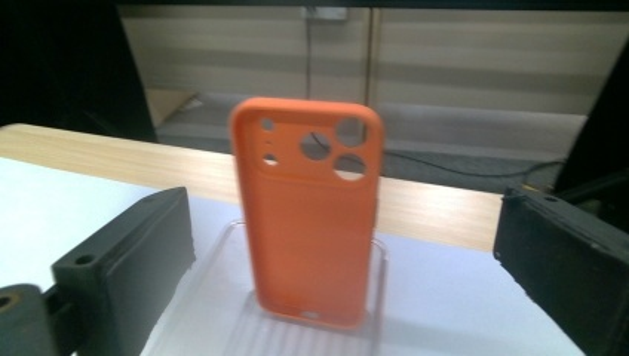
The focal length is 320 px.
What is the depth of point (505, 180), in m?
1.40
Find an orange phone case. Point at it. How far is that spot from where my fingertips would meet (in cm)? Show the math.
Where the fingertips would meet: pixel (339, 196), depth ≈ 11.2 cm
Orange phone case: pixel (309, 206), depth ≈ 18.2 cm
Ahead = object depth − fingertip depth = 18.2 − 11.2 = 7.0 cm
Right of the fingertips ≈ -1.1 cm
Down from the fingertips ≈ 1.0 cm
Distance = √(ahead² + right² + down²) = √(7.0² + (-1.1)² + 1.0²) = 7.2 cm
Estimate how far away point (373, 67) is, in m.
1.32
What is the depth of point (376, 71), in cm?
133.3
